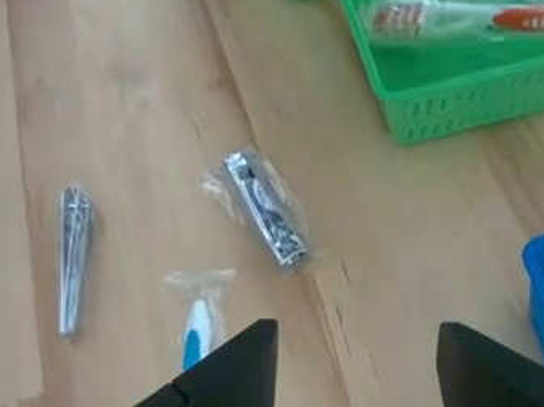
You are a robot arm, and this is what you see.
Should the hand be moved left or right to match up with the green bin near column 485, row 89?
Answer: Confirmed: right.
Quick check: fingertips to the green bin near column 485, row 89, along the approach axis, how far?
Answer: Approx. 15.8 centimeters.
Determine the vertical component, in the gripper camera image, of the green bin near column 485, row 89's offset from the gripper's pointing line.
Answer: Go 4.1 centimeters up.
